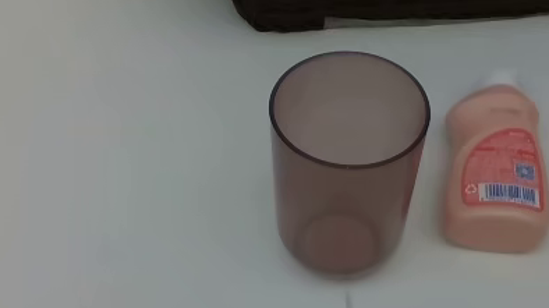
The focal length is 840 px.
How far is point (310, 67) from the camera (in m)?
0.372
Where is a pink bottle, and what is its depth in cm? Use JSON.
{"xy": [496, 209], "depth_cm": 41.4}
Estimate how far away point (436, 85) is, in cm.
50.8
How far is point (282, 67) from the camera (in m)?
0.510
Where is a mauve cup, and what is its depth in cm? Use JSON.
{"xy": [349, 112], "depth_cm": 37.5}
